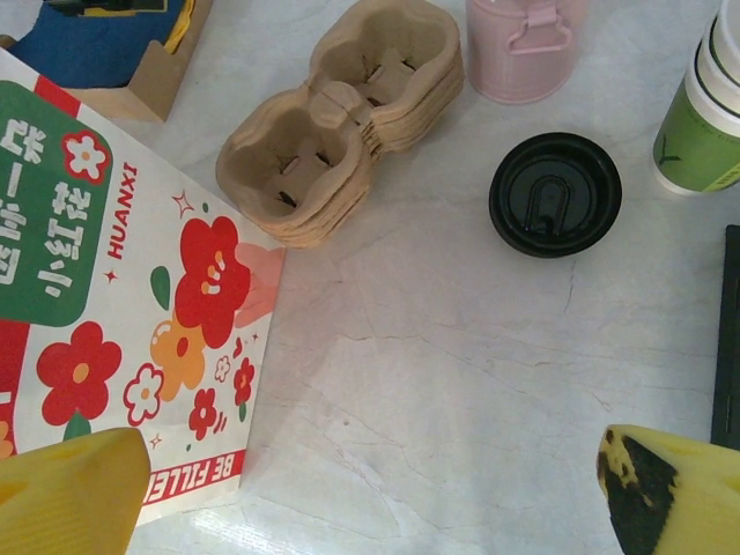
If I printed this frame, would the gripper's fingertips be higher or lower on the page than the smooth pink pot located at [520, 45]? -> lower
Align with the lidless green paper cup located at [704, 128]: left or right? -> right
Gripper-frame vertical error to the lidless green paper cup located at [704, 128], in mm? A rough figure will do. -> 34 mm up
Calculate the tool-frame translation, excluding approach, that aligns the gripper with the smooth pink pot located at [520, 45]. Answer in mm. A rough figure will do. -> 113 mm to the right, 80 mm up
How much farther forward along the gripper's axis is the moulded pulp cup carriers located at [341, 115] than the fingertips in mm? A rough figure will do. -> 291 mm
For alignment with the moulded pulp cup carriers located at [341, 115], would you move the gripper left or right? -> left
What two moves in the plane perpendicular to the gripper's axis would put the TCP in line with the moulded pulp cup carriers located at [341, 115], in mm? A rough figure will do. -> 20 mm to the left, 33 mm up
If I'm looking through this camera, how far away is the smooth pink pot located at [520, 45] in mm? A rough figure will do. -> 334 mm
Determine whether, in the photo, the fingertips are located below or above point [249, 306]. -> below
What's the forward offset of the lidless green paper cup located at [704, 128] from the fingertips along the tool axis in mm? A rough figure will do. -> 218 mm
